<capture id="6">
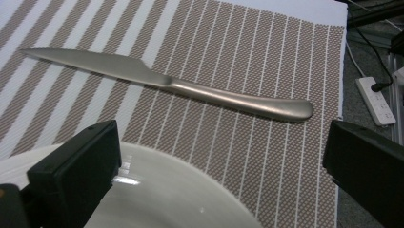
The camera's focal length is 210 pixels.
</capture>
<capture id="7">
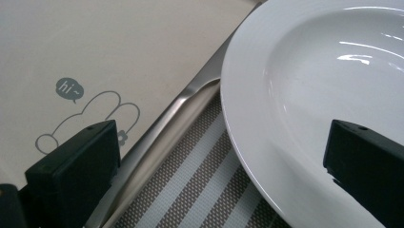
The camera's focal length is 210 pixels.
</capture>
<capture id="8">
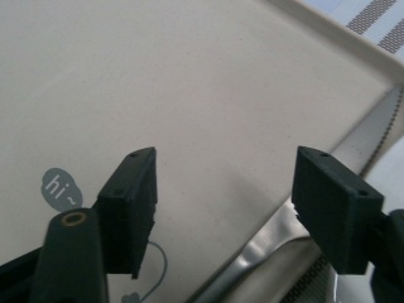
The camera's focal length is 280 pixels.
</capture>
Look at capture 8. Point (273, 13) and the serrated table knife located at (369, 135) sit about 10.1 cm from each other.
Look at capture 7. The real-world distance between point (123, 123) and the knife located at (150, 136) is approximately 2.6 cm.
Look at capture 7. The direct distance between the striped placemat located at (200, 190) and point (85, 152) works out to 9.0 cm.
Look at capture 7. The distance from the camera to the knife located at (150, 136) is 15.5 cm.
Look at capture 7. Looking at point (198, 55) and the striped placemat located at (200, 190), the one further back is point (198, 55).
